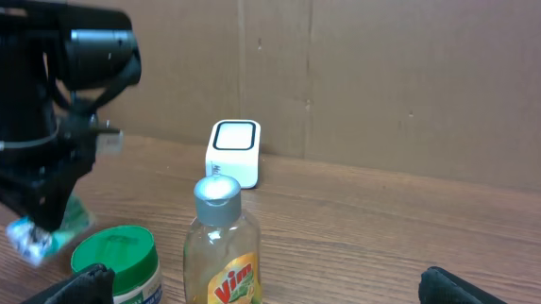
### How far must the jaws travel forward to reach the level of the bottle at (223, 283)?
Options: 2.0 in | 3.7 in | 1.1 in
3.7 in

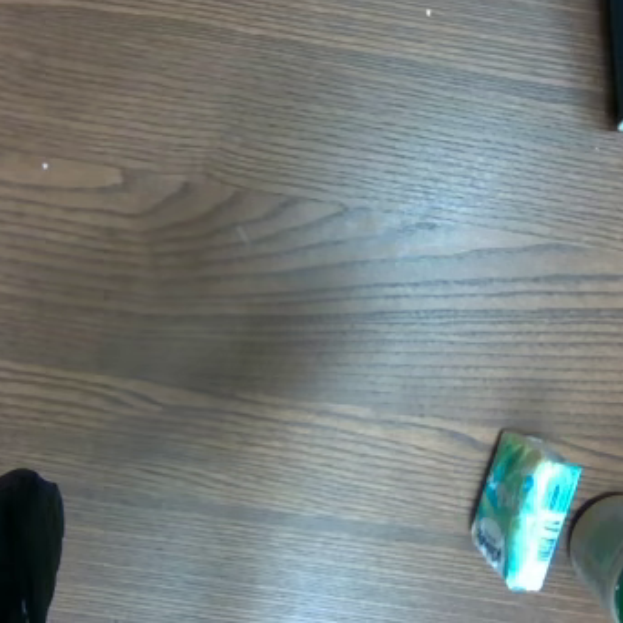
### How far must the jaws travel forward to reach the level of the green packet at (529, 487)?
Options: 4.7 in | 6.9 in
6.9 in

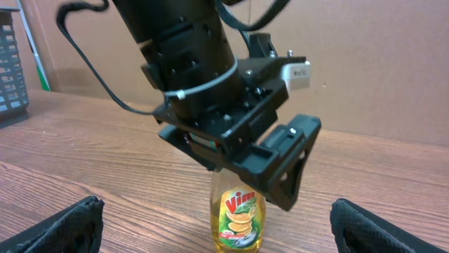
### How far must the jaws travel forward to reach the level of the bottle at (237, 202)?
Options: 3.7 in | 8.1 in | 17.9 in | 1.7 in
3.7 in

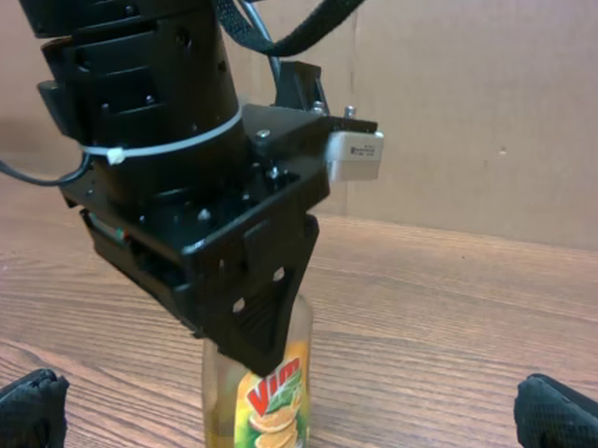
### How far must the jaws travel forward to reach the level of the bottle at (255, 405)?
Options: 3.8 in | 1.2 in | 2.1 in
3.8 in

